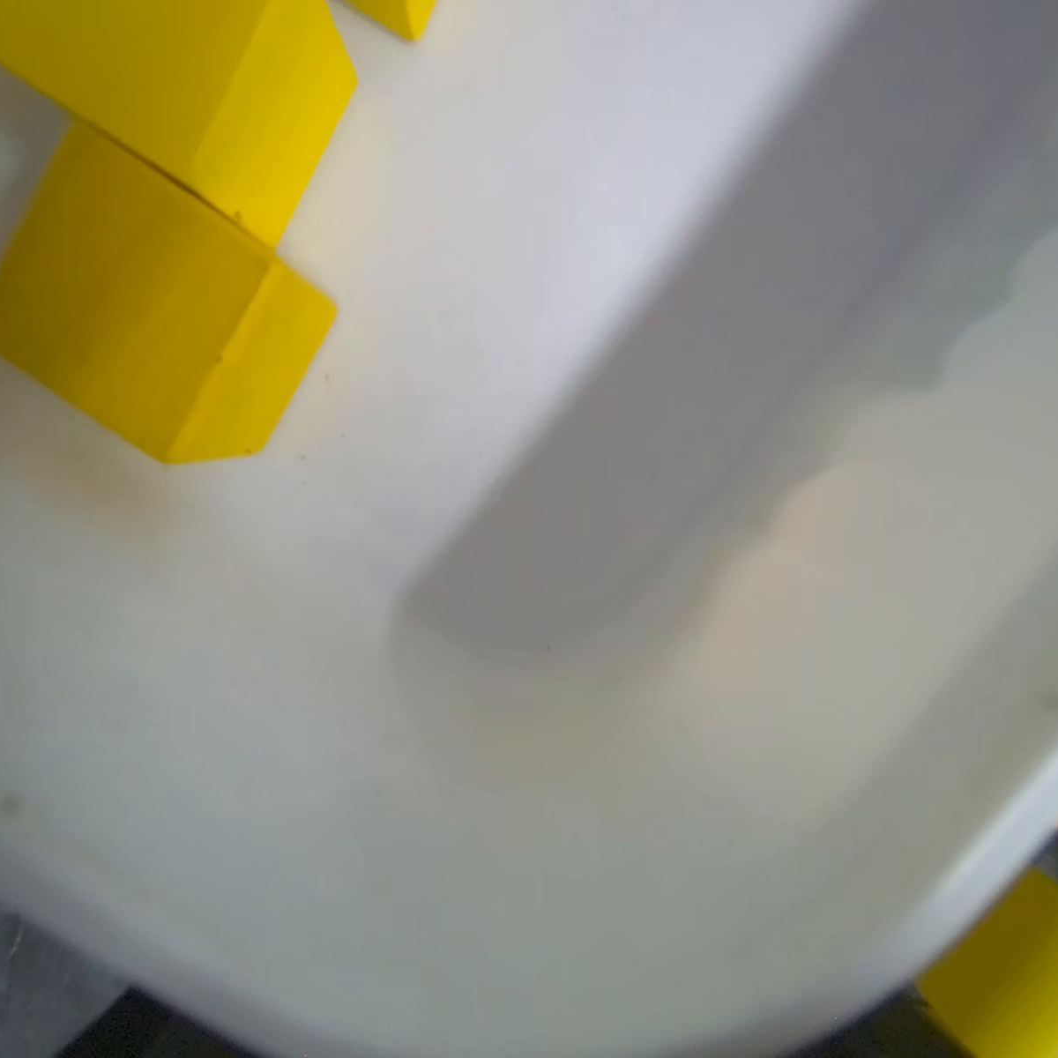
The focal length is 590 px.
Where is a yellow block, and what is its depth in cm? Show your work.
Location: (144, 306)
Edges: (84, 411), (217, 213)
Span in the image = √((217 - 84)² + (411 - 213)²) = 239 px
Real span ≈ 3.0 cm
Depth = focal length · real span / span in the image = 590 · 3.0 / 239 = 7.4 cm
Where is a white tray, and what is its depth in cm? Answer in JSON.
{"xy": [719, 413], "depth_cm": 10.6}
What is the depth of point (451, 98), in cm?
9.9
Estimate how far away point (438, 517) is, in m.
0.11
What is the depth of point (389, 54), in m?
0.10
